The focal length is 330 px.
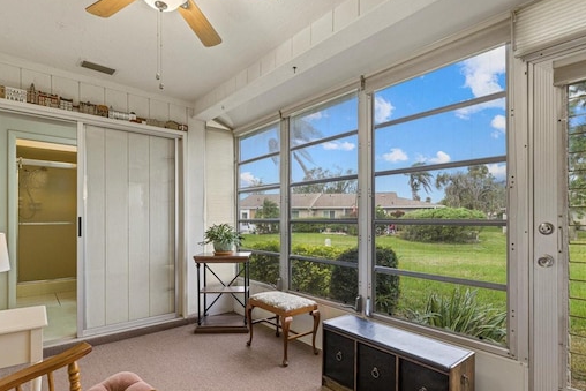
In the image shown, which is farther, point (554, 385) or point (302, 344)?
point (302, 344)

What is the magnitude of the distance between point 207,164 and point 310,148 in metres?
1.45

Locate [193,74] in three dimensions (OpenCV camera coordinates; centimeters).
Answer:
(-97, -117, 328)

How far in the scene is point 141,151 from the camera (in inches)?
147

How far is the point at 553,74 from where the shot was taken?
184cm

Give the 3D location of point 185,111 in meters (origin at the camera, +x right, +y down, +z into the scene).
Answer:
(-1.29, -1.00, 4.04)

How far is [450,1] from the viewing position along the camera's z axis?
197 cm

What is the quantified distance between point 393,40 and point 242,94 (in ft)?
4.90

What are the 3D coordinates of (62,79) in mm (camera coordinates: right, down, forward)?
(-2213, -1113, 3260)

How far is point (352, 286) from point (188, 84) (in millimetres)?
2619

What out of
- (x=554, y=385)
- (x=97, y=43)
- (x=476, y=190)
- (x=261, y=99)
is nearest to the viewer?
(x=554, y=385)

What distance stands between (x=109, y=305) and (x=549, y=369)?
373cm

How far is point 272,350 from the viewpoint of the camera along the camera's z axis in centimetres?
304

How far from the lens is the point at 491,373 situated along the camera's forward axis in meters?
1.93

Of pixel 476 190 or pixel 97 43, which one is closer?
pixel 476 190

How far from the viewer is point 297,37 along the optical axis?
8.33ft

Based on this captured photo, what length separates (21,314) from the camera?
2016mm

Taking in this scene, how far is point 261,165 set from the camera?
13.4 feet

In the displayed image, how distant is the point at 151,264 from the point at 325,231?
2.04 m

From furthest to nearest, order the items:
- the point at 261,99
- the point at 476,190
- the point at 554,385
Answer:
1. the point at 261,99
2. the point at 476,190
3. the point at 554,385

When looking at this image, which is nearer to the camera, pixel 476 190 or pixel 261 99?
pixel 476 190

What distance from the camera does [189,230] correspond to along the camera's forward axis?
3.93 meters

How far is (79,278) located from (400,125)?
334cm
